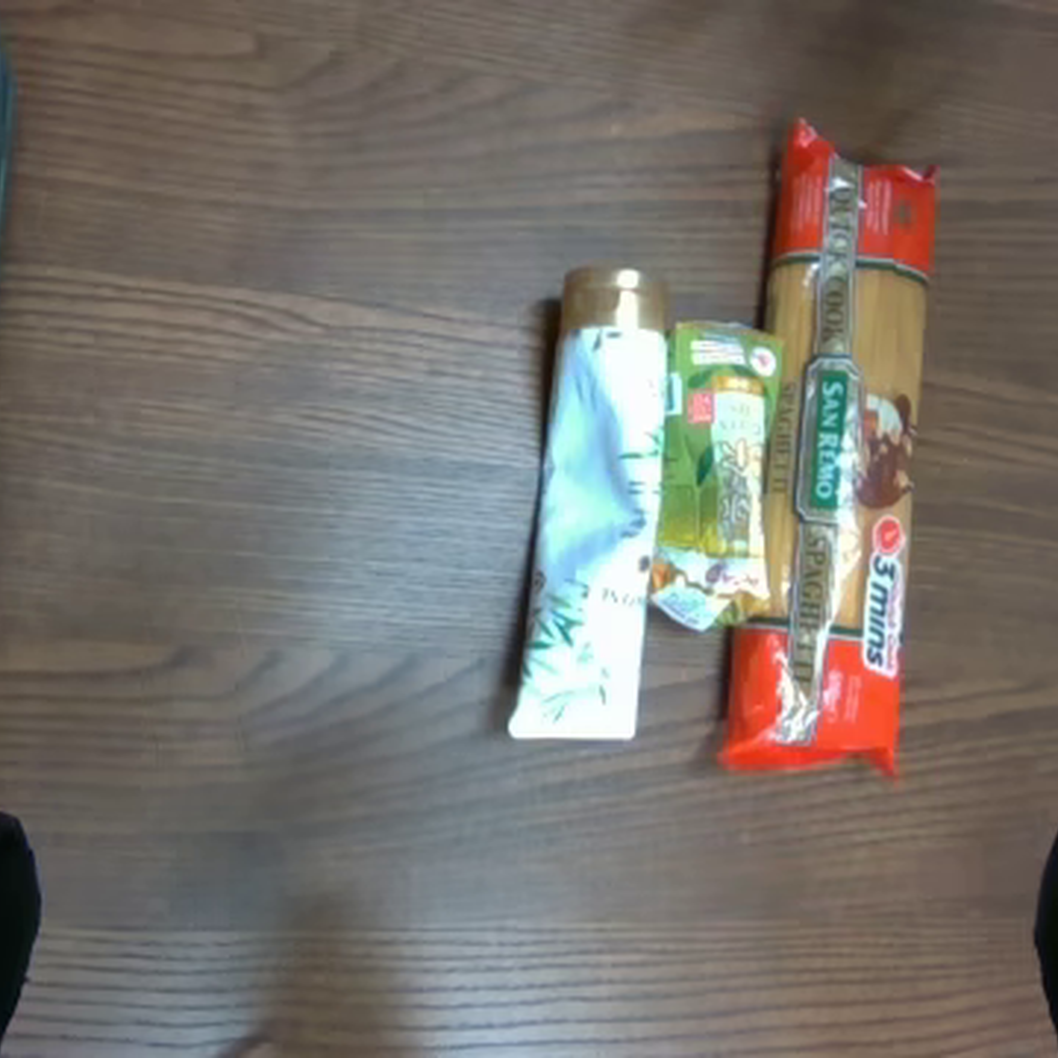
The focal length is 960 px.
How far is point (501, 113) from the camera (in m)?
0.469
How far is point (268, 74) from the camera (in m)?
0.446
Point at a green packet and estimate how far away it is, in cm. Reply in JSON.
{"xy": [709, 589], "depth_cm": 42.8}
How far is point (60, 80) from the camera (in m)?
0.426
